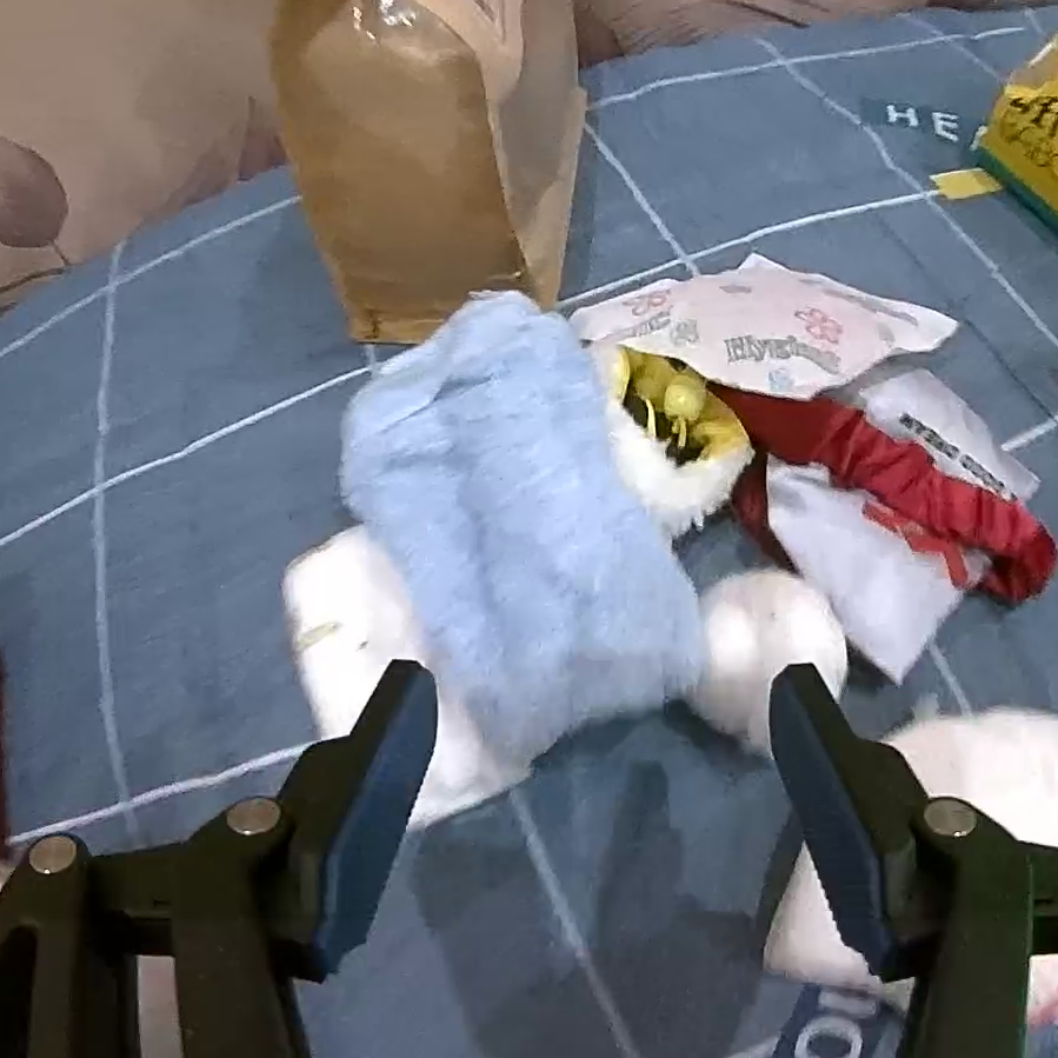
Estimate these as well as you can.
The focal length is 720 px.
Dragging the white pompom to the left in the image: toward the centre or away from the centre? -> toward the centre
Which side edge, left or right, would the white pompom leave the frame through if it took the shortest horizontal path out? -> right
